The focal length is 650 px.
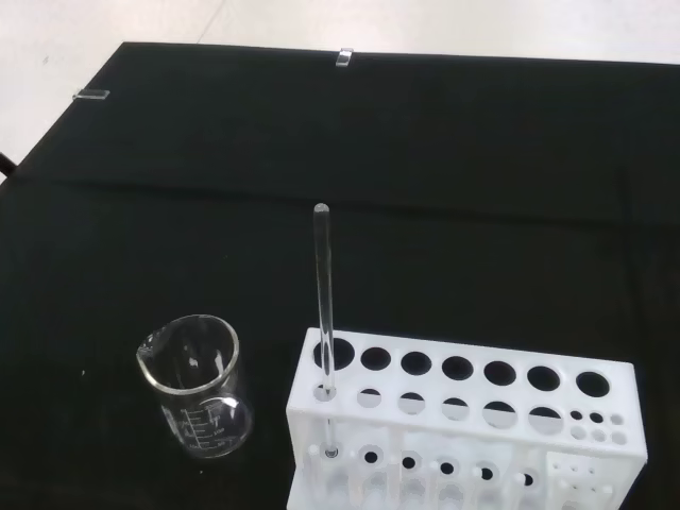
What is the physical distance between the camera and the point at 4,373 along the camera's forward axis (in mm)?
567

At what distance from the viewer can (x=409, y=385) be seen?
441 mm

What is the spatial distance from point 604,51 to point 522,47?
27.6cm

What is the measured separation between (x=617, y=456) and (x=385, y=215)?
0.354m

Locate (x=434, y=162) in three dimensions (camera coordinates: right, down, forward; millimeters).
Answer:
(106, -109, 751)

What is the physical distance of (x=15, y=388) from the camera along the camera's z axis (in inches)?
21.88

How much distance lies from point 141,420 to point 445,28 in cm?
203.8

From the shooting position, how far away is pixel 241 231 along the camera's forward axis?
2.238 feet

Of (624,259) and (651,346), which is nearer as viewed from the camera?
(651,346)

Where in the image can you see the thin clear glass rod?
[326,318]

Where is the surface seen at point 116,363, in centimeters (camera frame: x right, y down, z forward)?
(-19.7, 9.4, 56.9)

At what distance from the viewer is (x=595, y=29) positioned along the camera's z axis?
7.362ft

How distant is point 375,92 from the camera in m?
0.860

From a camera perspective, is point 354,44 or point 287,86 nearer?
point 287,86

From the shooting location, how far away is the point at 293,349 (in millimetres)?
572

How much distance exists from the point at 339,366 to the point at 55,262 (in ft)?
1.140

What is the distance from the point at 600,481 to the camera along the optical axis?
0.433m

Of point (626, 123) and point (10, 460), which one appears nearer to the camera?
point (10, 460)
